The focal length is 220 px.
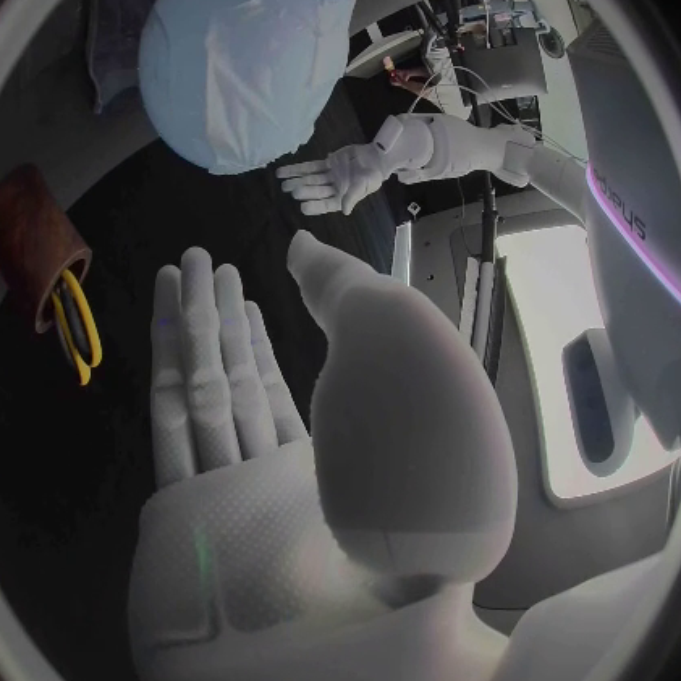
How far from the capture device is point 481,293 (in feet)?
1.921

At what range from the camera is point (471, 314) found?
0.590 metres

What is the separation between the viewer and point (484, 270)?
59.2cm

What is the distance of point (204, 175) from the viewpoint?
56.7 centimetres
